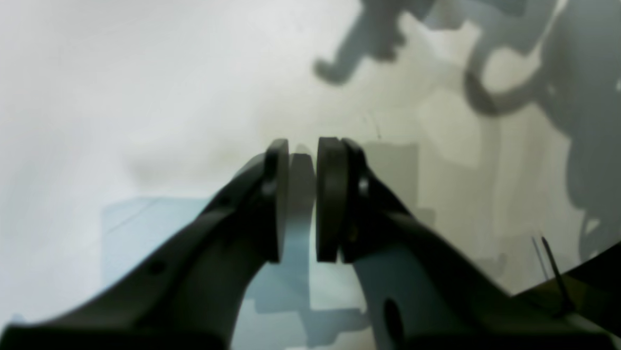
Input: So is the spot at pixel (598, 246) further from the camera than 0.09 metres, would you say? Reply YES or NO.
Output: YES
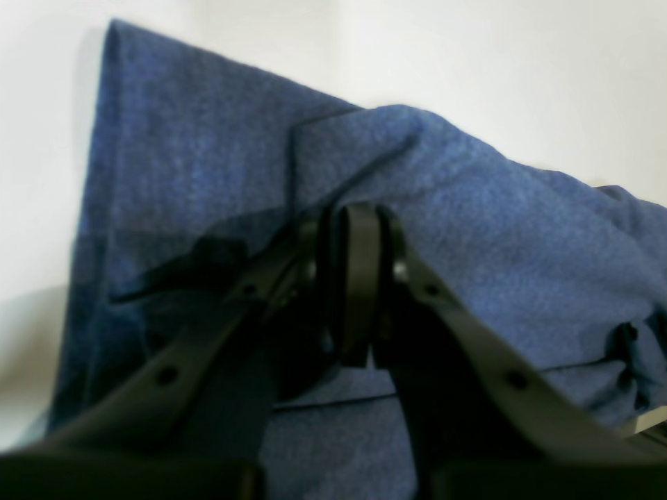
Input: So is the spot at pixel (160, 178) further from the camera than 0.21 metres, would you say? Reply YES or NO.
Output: NO
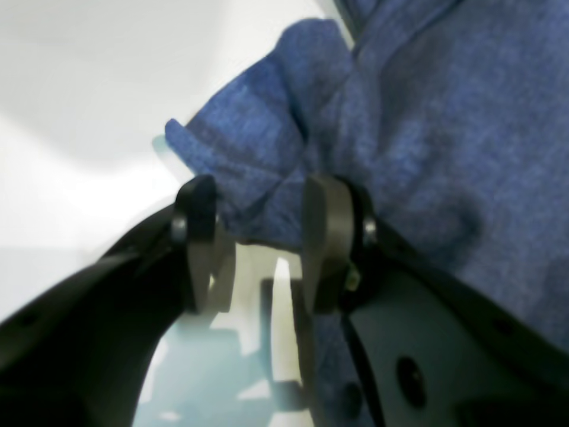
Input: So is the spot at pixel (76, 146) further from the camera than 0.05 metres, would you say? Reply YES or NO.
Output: YES
